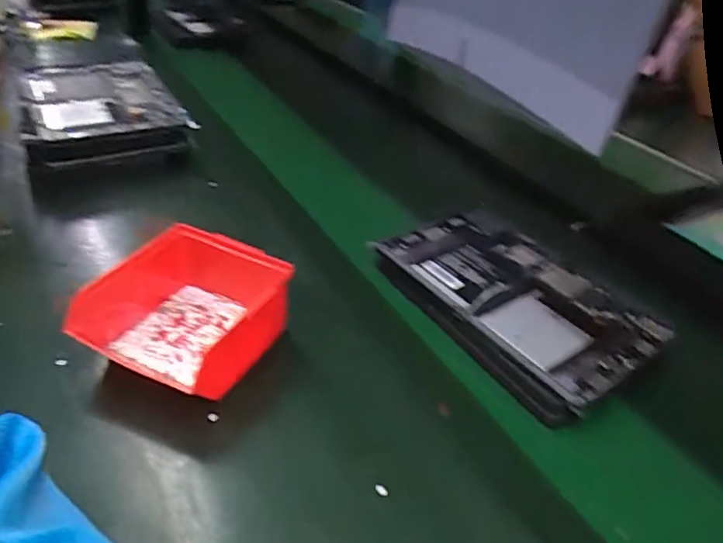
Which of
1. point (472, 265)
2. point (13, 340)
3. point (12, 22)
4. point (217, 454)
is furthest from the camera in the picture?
point (12, 22)

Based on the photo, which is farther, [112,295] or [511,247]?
[511,247]

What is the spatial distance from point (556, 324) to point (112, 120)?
56.8 cm

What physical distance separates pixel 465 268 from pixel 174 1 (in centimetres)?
115.1

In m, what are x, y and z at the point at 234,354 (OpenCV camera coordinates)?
(-0.093, 0.061, 0.409)

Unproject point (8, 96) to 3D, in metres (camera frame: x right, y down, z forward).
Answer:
(-0.444, -0.221, 0.703)

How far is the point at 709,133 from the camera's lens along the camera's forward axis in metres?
1.272

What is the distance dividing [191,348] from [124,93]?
48.2 cm

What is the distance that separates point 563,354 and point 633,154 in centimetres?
100.4

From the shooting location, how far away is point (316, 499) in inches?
14.67

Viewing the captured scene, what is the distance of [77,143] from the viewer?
661 millimetres

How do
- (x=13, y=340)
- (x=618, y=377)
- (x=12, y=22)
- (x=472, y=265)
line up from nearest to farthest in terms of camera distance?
(x=618, y=377) < (x=472, y=265) < (x=13, y=340) < (x=12, y=22)

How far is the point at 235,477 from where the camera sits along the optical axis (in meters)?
0.380

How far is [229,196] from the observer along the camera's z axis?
27.74 inches

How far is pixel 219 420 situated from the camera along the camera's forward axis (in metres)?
0.411

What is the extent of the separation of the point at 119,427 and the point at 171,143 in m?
0.405

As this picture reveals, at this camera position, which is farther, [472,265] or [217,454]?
[472,265]

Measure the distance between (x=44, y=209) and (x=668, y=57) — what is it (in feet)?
4.251

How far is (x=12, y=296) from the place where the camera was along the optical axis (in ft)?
2.025

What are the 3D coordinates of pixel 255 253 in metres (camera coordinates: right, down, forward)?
(-0.089, -0.015, 0.467)

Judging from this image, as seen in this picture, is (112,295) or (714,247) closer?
(112,295)

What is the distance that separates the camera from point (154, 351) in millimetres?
449

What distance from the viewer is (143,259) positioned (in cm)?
46.3
